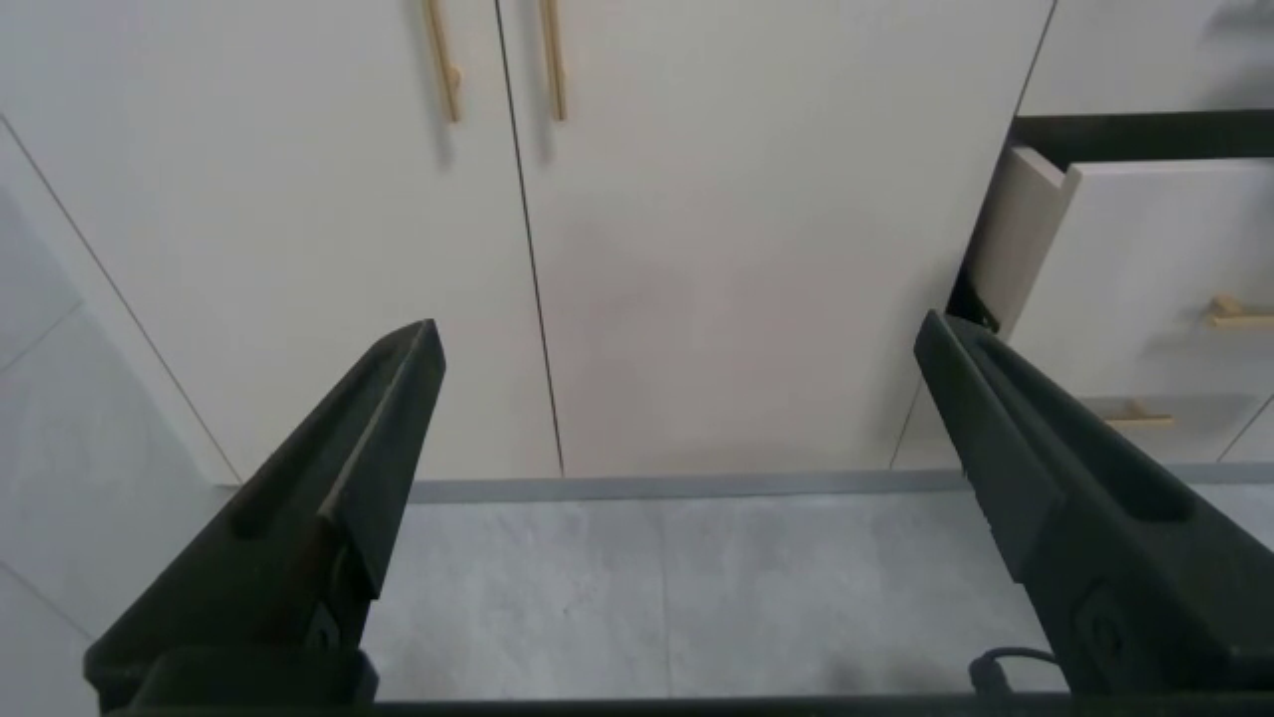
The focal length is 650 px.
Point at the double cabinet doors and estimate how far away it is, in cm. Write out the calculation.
Pixel: (757, 259)
Edges: (88, 239), (966, 239)
Size in the image = 966 - 88 = 878 px
Actual size ≈ 77.2 cm
Distance from the camera = focal length × actual size / size in the image = 650 × 77.2 / 878 = 57.2 cm
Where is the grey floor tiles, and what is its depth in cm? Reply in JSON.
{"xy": [657, 596], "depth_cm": 76.5}
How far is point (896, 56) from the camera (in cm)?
47.3
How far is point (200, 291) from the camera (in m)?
0.59
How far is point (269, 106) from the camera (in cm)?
48.6
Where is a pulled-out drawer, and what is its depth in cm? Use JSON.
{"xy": [1143, 251], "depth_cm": 51.6}
